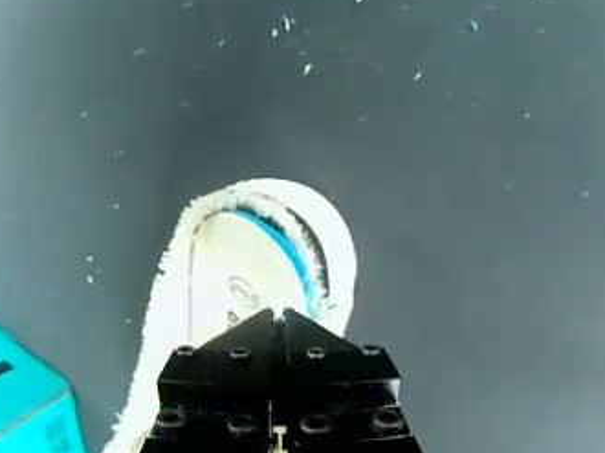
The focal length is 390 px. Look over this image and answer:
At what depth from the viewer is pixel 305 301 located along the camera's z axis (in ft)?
0.42

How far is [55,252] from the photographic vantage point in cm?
23.2

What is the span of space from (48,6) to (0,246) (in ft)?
0.65

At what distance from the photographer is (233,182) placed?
185 millimetres

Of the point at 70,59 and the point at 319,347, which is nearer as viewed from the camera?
the point at 319,347

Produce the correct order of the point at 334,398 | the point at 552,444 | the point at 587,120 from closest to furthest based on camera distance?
1. the point at 334,398
2. the point at 587,120
3. the point at 552,444

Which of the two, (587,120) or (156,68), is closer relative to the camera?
(587,120)

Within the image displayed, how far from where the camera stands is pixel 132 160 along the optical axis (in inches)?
7.77

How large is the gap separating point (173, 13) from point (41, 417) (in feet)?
1.00

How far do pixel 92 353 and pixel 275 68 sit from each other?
231mm

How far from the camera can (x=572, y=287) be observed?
0.15 metres

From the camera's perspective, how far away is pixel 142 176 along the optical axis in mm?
198

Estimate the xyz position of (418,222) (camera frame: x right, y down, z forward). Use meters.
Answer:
(0.052, -0.001, 0.167)

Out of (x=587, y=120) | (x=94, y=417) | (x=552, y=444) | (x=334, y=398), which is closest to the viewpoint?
(x=334, y=398)

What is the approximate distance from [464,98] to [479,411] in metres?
0.16

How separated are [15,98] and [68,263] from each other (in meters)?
0.13

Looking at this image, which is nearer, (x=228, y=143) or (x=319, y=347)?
(x=319, y=347)

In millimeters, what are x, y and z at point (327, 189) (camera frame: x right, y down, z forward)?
(11, -16, 174)

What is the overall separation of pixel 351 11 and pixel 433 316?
0.14m

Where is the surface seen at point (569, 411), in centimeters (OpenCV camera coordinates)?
(15.3, 11.2, 16.5)

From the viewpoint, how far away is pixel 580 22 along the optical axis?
126 millimetres

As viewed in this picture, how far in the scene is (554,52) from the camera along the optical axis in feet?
0.44

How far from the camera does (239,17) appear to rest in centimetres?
16.5
